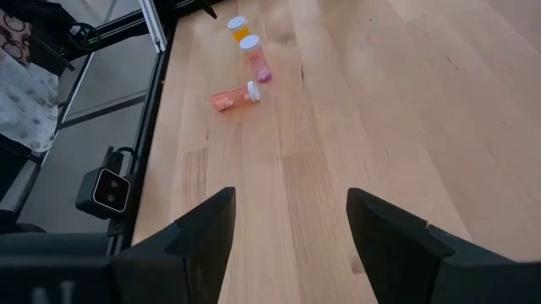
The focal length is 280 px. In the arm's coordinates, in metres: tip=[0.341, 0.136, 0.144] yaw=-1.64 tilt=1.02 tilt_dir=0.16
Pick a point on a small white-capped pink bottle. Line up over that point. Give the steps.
Small white-capped pink bottle: pixel (250, 42)
Going straight down, the gripper lands at: (346, 273)
Offset right in the image ≈ -0.067 m
Offset up in the image ≈ 0.260 m
Image right, in the arm's axes = (cos(yaw), sin(yaw)) = (cos(-1.64), sin(-1.64)) = (-0.069, -0.998)
Image up, in the arm's axes = (-sin(yaw), cos(yaw)) = (0.998, -0.069)
Move = offset right × image right + offset up × image up = -0.067 × (-0.069, -0.998) + 0.260 × (0.998, -0.069) = (0.264, 0.049) m
Goal = tip + move = (0.341, 0.136) + (0.264, 0.049) = (0.605, 0.185) m
Distance to move = √(0.264² + 0.049²) = 0.269 m
Lined up before moving (within 0.02 m)? 0.269 ≥ 0.02, so no
